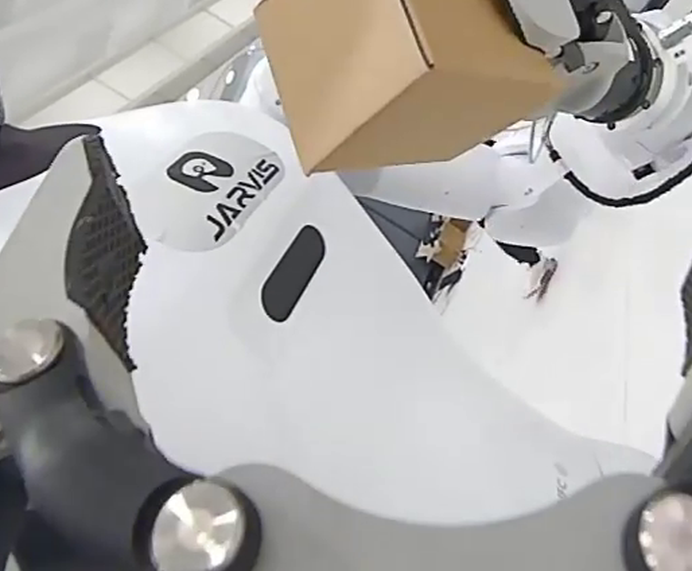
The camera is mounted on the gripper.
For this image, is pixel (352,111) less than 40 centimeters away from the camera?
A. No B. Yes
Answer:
B
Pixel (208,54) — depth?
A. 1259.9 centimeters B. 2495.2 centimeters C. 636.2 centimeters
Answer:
C
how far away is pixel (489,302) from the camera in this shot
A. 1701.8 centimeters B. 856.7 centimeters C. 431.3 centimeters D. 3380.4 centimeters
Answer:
C
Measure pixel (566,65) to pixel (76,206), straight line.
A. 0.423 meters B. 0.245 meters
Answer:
B
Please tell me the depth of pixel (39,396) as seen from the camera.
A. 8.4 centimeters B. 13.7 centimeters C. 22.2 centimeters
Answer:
A
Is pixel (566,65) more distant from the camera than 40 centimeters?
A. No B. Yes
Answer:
A
